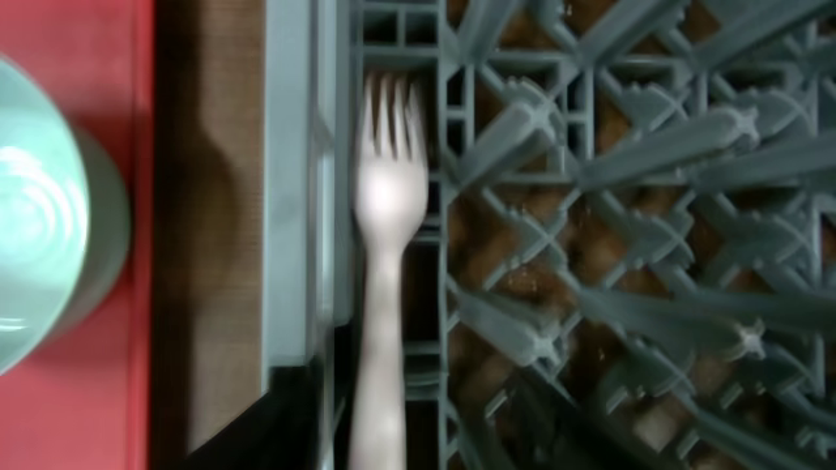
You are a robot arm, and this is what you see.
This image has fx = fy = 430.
Q: Before grasping the red serving tray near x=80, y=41, what lateral and vertical alignment move is needed? Reply in plain English.
A: Slide 14.4 centimeters left and 7.2 centimeters up.
Q: Along the approach direction, how far is the red serving tray past the fingertips? Reply in plain English.
A: Looks like 12.5 centimeters.
